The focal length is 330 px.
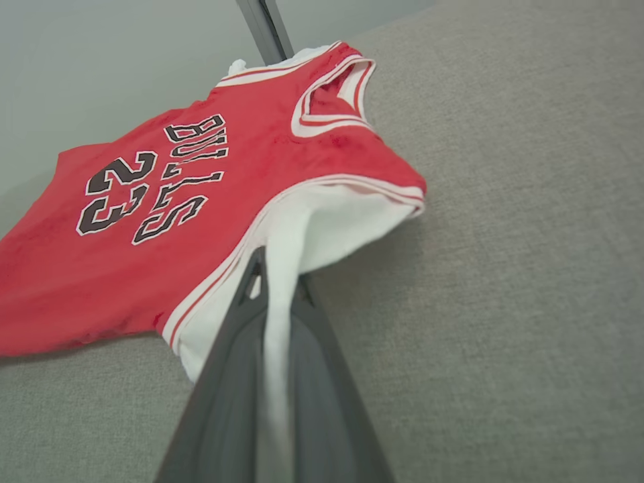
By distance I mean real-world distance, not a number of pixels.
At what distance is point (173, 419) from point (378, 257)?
0.13 meters

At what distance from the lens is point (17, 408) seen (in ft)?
0.61

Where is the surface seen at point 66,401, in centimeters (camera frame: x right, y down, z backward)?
(-15.6, 9.9, -17.9)

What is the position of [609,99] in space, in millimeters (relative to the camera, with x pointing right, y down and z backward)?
(158, -78, -192)

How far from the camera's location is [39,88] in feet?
2.15

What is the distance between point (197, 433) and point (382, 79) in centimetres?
28.5

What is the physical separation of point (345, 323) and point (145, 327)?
12.1cm

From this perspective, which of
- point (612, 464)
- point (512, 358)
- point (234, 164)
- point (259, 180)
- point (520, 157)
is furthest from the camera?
point (234, 164)

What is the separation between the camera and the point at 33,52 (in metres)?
0.60

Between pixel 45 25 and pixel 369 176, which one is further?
pixel 45 25

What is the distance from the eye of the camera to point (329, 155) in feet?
0.65

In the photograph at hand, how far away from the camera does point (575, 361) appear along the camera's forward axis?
12.7 centimetres

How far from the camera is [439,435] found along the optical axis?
12.5 centimetres

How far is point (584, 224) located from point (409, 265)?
0.08 m

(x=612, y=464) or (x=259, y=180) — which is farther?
(x=259, y=180)

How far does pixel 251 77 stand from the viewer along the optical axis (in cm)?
34.6

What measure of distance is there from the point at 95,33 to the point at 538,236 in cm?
81.0

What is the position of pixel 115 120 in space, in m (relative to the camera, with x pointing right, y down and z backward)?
(-0.502, -0.296, -0.728)

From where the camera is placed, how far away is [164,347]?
179 millimetres

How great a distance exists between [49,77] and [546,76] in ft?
2.95

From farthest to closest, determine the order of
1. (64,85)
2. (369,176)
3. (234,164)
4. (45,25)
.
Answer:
(64,85)
(45,25)
(234,164)
(369,176)

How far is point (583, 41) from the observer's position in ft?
0.76

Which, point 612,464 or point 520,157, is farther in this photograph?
point 520,157
